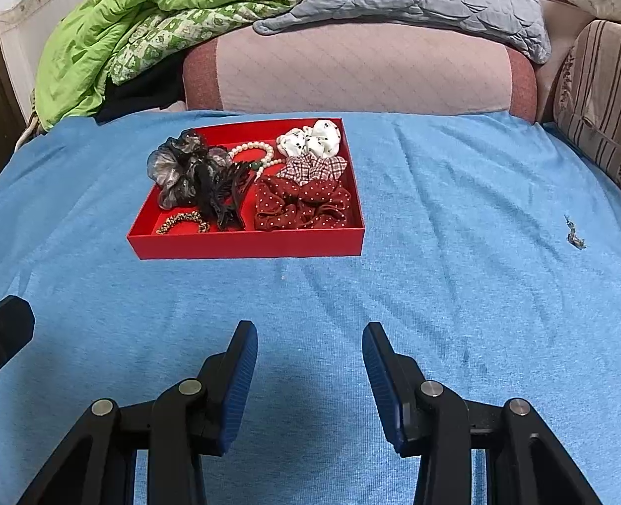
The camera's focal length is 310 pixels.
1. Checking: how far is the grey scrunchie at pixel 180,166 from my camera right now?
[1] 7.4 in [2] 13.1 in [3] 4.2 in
2
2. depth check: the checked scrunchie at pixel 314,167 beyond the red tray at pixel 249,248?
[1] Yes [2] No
1
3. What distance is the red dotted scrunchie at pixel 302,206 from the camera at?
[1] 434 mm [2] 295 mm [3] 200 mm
2
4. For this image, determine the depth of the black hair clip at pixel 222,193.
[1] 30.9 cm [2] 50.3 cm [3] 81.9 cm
1
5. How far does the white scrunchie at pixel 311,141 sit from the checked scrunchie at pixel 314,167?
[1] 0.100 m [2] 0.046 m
2
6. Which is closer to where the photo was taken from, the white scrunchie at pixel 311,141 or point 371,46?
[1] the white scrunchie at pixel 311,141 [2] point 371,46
1
